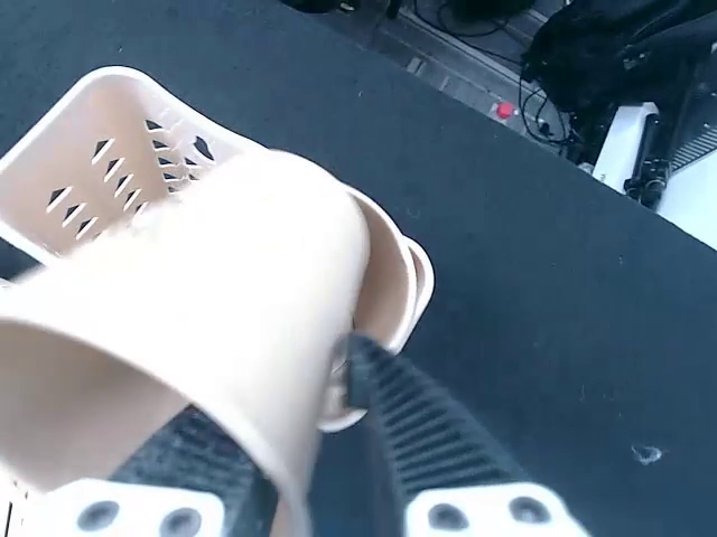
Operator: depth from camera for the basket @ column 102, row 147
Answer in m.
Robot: Maybe 0.204 m.
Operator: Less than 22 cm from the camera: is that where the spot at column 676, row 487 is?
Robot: no
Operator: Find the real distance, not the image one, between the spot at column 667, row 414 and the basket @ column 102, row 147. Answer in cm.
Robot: About 38.4 cm, straight-line.
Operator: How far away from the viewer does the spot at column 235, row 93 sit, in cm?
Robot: I'd say 35.6 cm.
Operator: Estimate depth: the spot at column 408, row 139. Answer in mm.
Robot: I'd estimate 373 mm.
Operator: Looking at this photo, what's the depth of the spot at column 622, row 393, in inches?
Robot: 14.0 in, roughly.
